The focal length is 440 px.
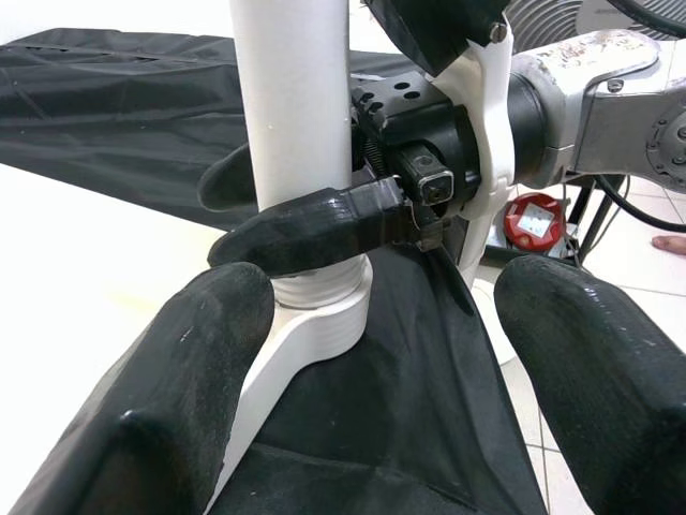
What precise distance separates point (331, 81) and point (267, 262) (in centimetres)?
6.7

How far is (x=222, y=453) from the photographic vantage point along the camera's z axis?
7.5 cm

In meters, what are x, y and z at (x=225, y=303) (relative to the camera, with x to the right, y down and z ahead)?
(-0.022, 0.008, 0.077)

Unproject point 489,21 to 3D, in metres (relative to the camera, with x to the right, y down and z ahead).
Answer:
(0.041, -0.069, 0.126)

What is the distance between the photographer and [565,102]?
0.539ft

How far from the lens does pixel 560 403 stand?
76mm

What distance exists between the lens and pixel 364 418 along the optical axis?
0.552 ft

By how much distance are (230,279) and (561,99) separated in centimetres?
14.6

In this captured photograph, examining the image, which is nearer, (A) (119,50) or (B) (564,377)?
(B) (564,377)

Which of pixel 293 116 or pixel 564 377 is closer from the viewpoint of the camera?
pixel 564 377

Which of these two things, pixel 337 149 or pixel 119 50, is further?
pixel 119 50

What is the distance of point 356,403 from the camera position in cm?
17.4

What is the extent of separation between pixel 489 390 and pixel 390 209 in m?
0.088

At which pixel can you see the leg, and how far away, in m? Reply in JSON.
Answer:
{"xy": [292, 107], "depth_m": 0.148}

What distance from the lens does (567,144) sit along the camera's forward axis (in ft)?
0.575

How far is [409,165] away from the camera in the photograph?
152 millimetres

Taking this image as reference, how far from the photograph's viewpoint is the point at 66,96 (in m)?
0.419

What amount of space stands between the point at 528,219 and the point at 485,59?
3.892 feet
